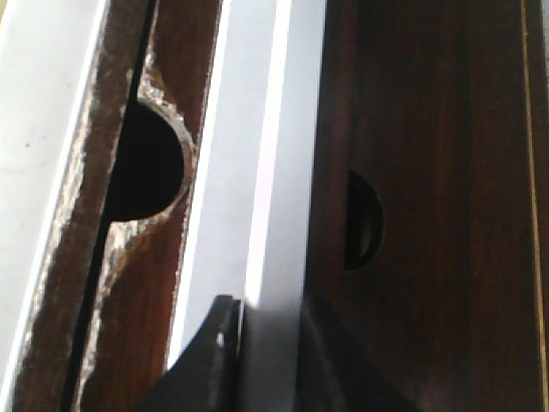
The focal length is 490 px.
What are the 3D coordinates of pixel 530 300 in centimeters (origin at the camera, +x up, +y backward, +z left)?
(-4.0, -21.1, -10.7)

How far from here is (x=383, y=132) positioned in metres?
0.202

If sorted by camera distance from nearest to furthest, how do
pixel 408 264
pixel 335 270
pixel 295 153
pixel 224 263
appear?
pixel 295 153 < pixel 224 263 < pixel 335 270 < pixel 408 264

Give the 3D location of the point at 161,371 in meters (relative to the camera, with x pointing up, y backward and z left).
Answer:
(-0.048, -0.145, 0.033)

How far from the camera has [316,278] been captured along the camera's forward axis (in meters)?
0.156

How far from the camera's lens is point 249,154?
0.144 m

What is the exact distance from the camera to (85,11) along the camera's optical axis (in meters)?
0.166

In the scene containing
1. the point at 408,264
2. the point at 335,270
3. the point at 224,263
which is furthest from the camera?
the point at 408,264

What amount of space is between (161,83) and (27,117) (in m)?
0.042

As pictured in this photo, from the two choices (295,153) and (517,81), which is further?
(517,81)

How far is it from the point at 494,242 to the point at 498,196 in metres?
0.021

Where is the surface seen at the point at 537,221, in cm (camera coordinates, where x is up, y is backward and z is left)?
(-0.7, -22.3, -11.7)

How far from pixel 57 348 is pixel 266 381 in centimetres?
6.8

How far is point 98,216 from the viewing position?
147mm

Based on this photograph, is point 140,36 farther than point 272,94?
Yes

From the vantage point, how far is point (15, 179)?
0.146m

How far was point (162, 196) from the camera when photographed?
158 millimetres

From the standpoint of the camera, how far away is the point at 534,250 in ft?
0.717

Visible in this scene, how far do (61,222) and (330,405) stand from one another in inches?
4.00

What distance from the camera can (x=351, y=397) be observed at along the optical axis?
0.070 metres

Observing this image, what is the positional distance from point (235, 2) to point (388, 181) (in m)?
0.090

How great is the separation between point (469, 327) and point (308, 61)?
0.431ft

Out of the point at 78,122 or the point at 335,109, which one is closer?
the point at 78,122
